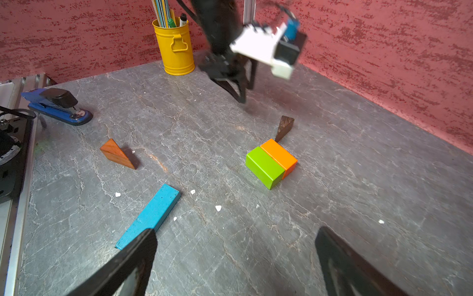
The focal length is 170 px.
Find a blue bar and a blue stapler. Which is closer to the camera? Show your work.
Blue bar: at (150, 216), depth ≈ 22.6 cm
Blue stapler: at (56, 106), depth ≈ 34.3 cm
Depths: 22.6 < 34.3
Closer: blue bar
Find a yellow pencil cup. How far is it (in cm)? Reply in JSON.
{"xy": [176, 48], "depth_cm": 44.4}
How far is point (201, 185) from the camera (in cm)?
27.3
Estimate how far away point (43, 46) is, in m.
0.450
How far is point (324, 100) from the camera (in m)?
0.436
